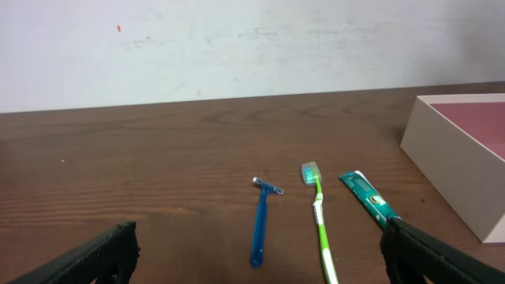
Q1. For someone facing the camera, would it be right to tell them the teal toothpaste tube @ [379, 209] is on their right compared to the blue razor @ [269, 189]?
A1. no

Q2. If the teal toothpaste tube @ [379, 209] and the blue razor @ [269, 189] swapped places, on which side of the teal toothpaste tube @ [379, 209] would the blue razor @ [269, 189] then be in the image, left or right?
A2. right

